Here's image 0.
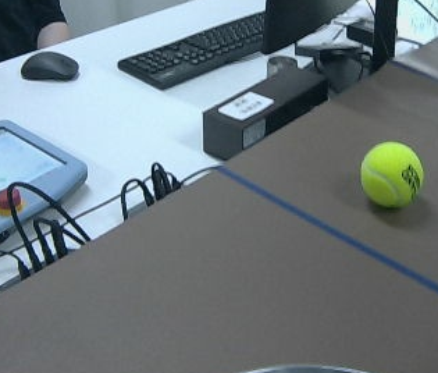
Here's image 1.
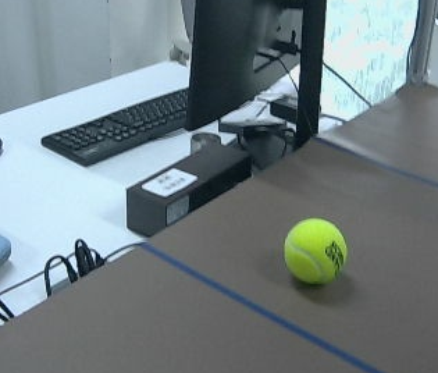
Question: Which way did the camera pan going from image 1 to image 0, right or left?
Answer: left

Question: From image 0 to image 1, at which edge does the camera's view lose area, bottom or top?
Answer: bottom

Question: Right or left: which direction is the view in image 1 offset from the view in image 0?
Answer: right

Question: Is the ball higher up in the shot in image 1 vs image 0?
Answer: no

